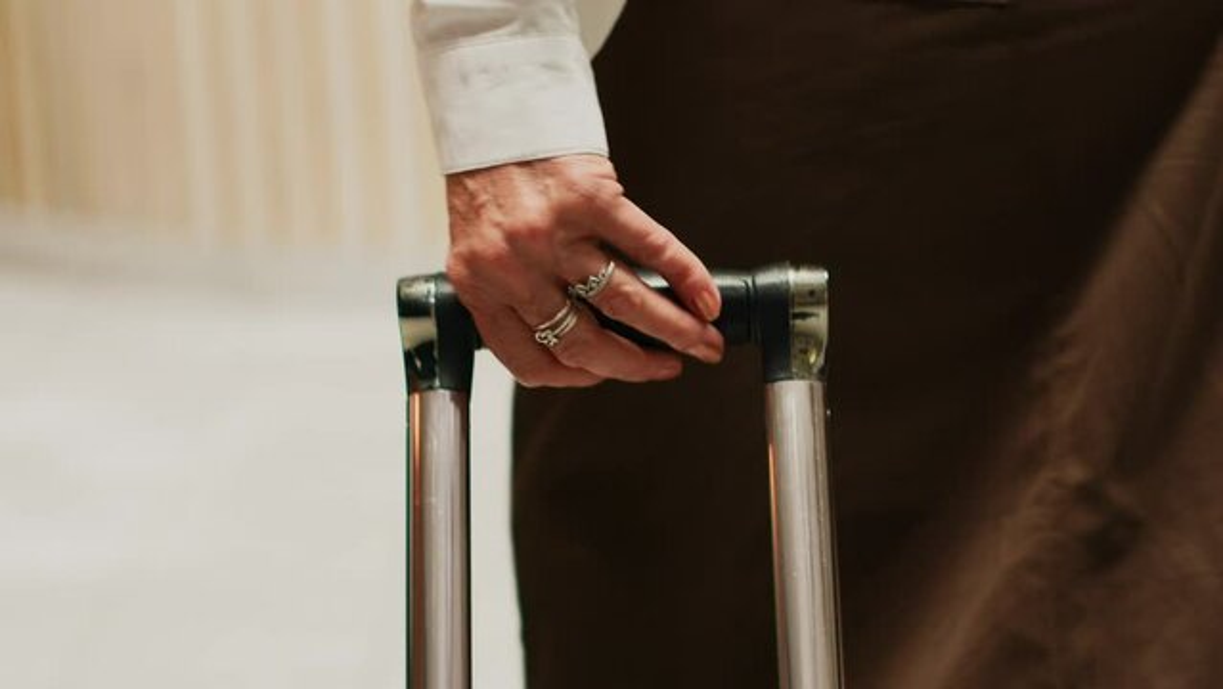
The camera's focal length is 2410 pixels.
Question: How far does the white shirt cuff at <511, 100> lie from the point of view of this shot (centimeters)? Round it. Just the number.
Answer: 117

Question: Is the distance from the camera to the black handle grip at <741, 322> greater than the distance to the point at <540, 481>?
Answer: Nope.

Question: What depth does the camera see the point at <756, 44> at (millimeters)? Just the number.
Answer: 1272

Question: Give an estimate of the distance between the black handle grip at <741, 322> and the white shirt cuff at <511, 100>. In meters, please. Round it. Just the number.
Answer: 0.16

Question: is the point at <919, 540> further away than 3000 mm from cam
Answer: Nope.

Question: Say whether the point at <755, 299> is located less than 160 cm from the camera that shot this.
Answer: Yep.

